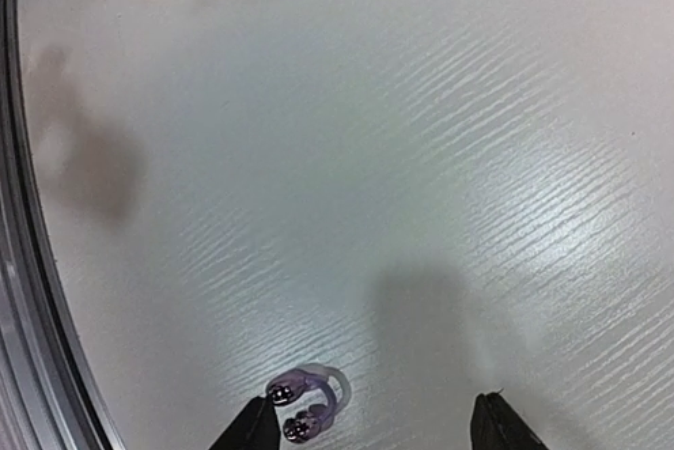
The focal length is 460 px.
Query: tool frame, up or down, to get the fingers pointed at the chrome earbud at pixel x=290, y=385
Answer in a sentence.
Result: It's down.
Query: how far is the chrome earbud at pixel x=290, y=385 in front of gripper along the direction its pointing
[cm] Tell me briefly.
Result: The chrome earbud at pixel x=290, y=385: 5.8 centimeters.
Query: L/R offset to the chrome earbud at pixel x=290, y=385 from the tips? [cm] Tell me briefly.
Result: Should be 3.2 centimeters to the left.
